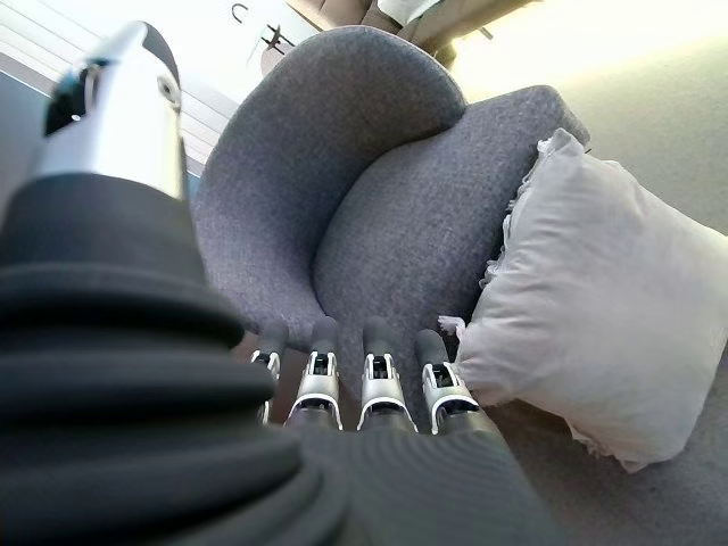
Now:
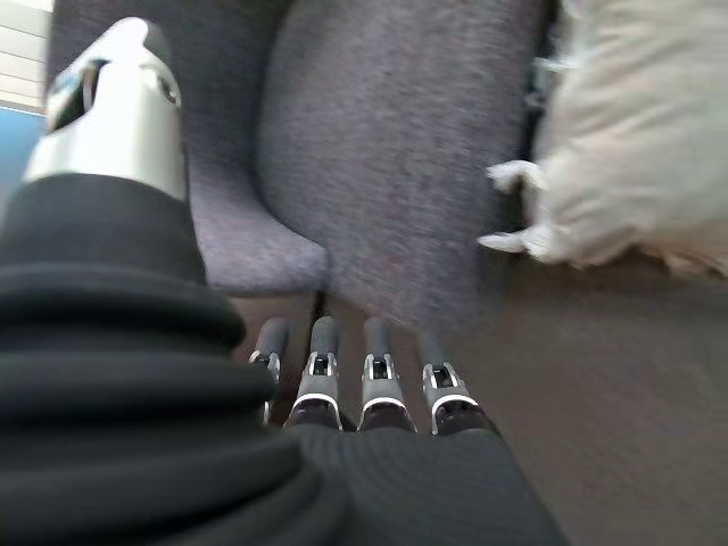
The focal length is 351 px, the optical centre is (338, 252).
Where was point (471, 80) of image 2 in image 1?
[441, 260]
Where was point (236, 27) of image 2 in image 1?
[337, 163]
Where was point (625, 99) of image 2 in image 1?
[512, 306]
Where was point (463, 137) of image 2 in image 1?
[427, 290]
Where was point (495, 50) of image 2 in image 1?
[459, 248]
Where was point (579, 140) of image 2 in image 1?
[484, 319]
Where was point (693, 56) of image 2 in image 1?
[557, 296]
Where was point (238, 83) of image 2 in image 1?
[325, 195]
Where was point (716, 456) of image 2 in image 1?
out of view
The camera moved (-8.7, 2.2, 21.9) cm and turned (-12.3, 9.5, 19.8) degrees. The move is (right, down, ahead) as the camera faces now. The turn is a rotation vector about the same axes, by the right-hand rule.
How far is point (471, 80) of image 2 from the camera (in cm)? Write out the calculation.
In image 1: (441, 260)
Lens distortion: small
With the camera's turn undone = (441, 260) rotated by (12.3, -9.5, -19.8) degrees = (367, 161)
Shift in x = 367 − 471 = -104 px
Pixels from centre = 367 − 338 = 29 px
Depth = (focal length × move right − pixels from centre × move ahead) ÷ shift = (351 × (-8.7) − 29 × 21.9) ÷ (-104) = (-3053.7 − 635.1) ÷ (-104) = -3688.8 ÷ (-104) = 35.5 cm
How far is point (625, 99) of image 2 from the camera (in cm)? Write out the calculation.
In image 1: (512, 306)
Lens distortion: too large to triangulate
Depth ≈ 29.6 cm
